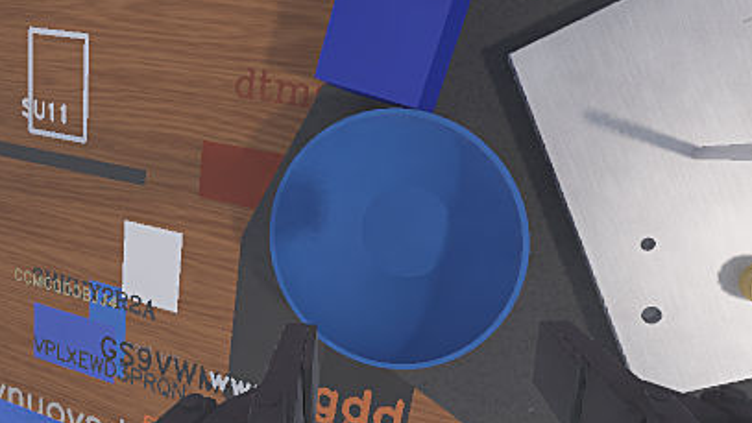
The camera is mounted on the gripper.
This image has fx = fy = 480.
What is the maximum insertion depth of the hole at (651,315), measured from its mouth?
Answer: 9 mm.
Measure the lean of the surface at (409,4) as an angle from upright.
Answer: 90°.
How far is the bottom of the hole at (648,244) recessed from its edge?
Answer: 9 mm.
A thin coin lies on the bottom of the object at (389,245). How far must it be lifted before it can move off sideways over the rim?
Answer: 46 mm.
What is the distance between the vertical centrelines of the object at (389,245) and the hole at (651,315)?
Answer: 133 mm.
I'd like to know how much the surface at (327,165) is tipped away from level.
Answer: 55°.
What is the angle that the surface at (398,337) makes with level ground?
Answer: 55°.
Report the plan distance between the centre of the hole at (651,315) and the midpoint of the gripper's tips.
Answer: 97 mm.
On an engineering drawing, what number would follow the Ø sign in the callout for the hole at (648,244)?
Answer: 7 mm.
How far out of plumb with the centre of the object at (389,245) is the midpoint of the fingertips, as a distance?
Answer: 37 mm.
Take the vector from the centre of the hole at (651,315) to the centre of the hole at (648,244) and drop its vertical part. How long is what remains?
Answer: 36 mm.
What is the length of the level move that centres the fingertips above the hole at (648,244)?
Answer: 90 mm.
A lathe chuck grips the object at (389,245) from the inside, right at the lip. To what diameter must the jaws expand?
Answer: 128 mm.
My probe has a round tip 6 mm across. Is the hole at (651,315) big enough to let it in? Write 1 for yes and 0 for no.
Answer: 1
